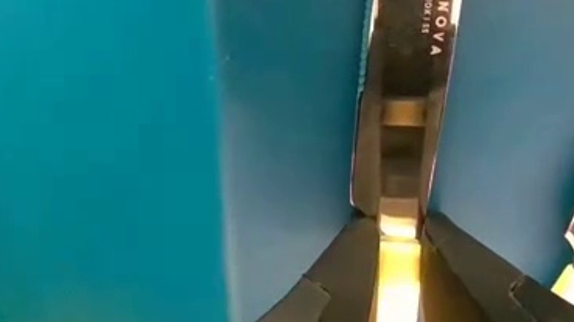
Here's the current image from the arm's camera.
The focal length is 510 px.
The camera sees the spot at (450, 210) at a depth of 0.099 m.
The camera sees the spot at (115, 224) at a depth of 0.117 m.
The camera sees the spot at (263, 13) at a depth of 0.087 m.
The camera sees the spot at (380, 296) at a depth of 0.108 m.
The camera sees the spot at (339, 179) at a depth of 0.102 m.
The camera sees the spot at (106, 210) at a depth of 0.116 m.
